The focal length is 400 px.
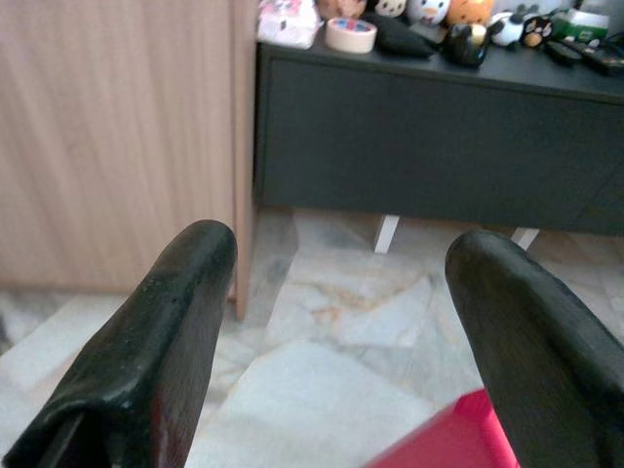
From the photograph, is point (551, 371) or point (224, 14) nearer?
point (551, 371)

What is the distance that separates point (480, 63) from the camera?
0.78 meters

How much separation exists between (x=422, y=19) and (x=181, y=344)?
1.04 m

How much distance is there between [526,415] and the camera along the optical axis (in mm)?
72

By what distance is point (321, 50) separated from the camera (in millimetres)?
697

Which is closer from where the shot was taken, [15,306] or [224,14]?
[224,14]

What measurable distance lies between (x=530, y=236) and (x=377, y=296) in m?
0.49

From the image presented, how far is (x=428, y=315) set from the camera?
3.355 ft

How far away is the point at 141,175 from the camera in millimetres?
637

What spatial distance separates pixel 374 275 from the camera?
3.604 ft

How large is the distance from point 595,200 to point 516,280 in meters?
1.06

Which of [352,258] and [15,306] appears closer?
[15,306]

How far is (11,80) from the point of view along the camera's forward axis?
1.726 feet

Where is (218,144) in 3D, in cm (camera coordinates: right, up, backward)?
(-14.9, 13.6, -60.1)

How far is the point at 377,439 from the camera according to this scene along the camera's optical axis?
774mm

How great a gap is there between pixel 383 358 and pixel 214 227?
0.88 meters

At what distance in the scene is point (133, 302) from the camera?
6.7 cm

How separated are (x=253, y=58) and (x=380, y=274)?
66.6 cm

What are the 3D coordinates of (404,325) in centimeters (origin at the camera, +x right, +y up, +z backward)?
(22.3, -23.3, -99.0)

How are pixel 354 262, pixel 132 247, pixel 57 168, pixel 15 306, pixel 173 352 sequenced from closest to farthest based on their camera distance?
pixel 173 352 → pixel 57 168 → pixel 132 247 → pixel 15 306 → pixel 354 262

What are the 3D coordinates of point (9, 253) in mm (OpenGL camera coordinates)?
(-596, -41, -753)

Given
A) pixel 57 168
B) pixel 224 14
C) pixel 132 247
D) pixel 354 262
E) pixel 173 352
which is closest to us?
pixel 173 352
